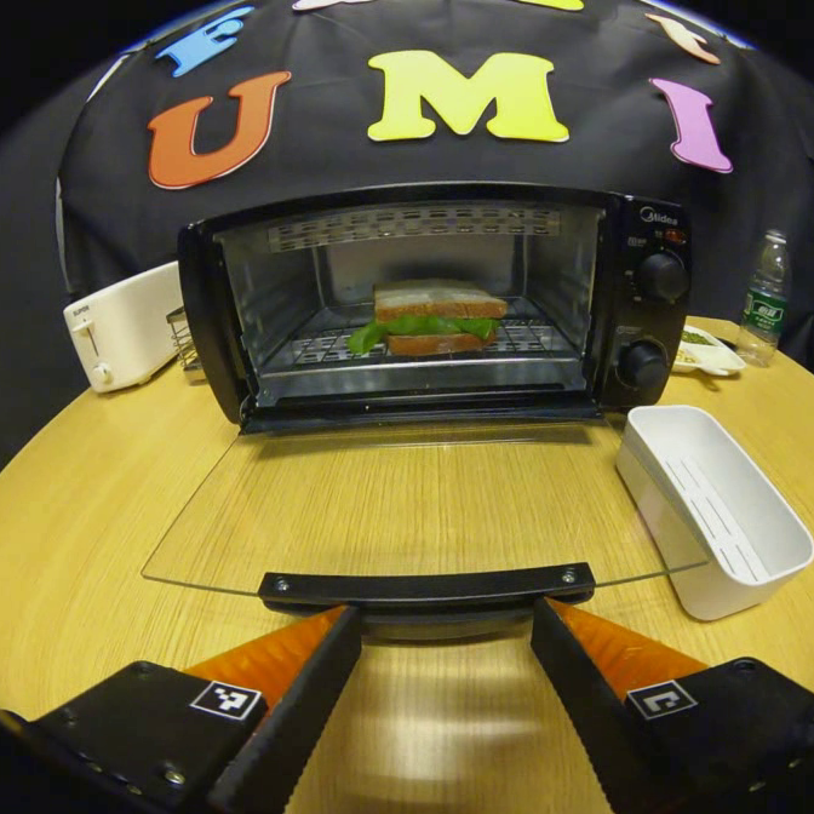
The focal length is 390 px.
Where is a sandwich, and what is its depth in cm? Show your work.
Pixel: (437, 316)
Edge pixels: (374, 317), (502, 317)
Span in pixels = 502 - 374 = 128 px
True span ≈ 9.2 cm
Depth = focal length * true span / span in pixels = 390 * 9.2 / 128 = 28.0 cm
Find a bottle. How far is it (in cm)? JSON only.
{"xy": [755, 334], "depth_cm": 35.3}
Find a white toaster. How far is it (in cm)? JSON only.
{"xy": [136, 349], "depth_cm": 34.9}
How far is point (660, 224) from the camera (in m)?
0.174
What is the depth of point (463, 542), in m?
0.201
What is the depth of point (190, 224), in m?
0.160
